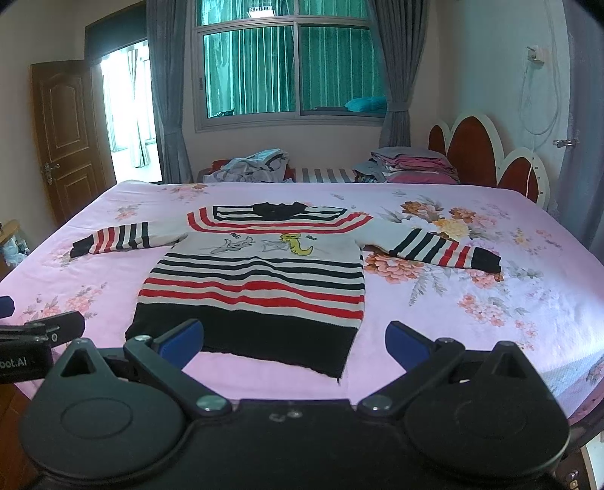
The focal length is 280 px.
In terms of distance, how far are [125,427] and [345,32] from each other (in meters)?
2.75

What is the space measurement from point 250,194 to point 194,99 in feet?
5.65

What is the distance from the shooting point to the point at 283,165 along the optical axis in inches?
75.77

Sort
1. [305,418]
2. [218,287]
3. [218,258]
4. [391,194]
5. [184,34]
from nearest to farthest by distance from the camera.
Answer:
[305,418]
[218,287]
[218,258]
[391,194]
[184,34]

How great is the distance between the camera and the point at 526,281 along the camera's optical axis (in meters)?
0.48

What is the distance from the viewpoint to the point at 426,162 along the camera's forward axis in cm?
141.3

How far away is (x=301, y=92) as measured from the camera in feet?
6.82

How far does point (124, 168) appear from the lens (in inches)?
136.64

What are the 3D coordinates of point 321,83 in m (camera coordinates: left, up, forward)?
(-0.210, 1.518, 2.124)

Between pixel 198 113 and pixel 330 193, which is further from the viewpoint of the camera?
pixel 198 113

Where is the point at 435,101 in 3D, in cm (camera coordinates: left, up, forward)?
(-119.0, 132.8, 192.6)

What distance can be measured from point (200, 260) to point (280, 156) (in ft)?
5.04

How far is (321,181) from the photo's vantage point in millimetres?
1974

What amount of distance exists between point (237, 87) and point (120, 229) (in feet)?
6.57

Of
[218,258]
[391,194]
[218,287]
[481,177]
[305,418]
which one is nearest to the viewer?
[305,418]

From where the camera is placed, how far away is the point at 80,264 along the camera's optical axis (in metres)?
0.56

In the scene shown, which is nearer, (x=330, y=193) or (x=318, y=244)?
(x=318, y=244)

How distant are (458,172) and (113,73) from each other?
439.3 centimetres

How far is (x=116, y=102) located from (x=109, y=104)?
168mm

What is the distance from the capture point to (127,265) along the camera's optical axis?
22.44 inches

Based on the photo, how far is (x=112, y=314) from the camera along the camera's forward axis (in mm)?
432

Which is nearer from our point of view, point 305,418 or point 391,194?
point 305,418

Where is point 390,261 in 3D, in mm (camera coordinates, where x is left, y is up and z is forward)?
(-199, -11, 580)
